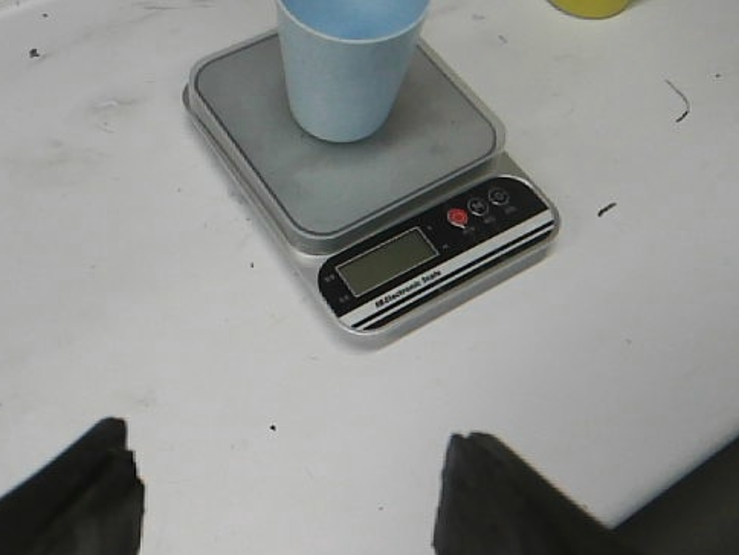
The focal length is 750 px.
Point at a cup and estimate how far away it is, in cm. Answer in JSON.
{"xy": [348, 26], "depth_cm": 41.0}
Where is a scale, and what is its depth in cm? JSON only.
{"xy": [399, 222], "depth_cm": 41.1}
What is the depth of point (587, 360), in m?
0.399
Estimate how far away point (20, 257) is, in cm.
41.7
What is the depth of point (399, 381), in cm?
38.9
